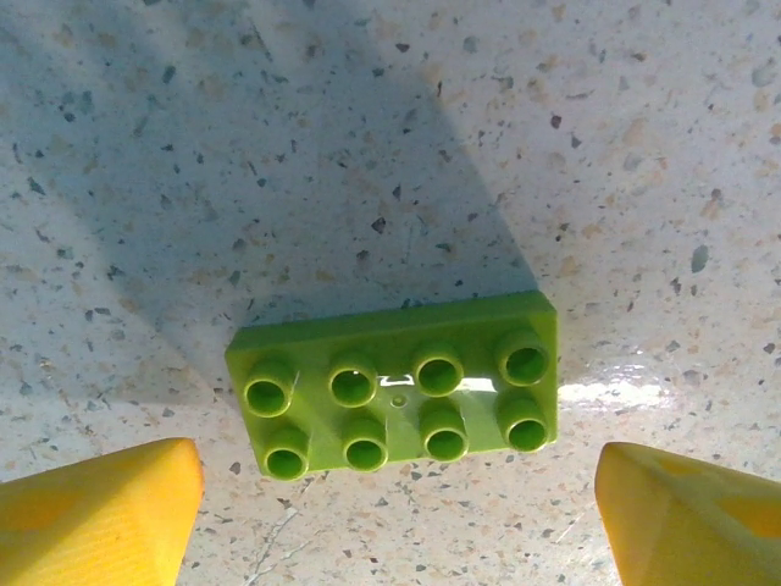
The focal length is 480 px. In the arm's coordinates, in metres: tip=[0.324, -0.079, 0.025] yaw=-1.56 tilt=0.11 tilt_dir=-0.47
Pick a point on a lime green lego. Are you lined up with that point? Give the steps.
Lime green lego: at (394, 388)
Going straight down, the gripper lands at: (396, 453)
Error right in the picture ≈ -0.001 m
Error up in the picture ≈ 0.015 m
Picture right, in the arm's axes = (cos(yaw), sin(yaw)) = (cos(-1.56), sin(-1.56)) = (0.011, -1.000)
Picture up, in the arm's axes = (-sin(yaw), cos(yaw)) = (1.000, 0.011)
Move = error right * picture right + error up * picture up = -0.001 * (0.011, -1.000) + 0.015 * (1.000, 0.011) = (0.015, 0.001) m
Target = tip + move = (0.324, -0.079) + (0.015, 0.001) = (0.339, -0.078) m
Length of the move = sqrt(0.015^2 + 0.001^2) = 0.015 m
Lined up (within 0.02 m)? 0.015 < 0.02, so yes
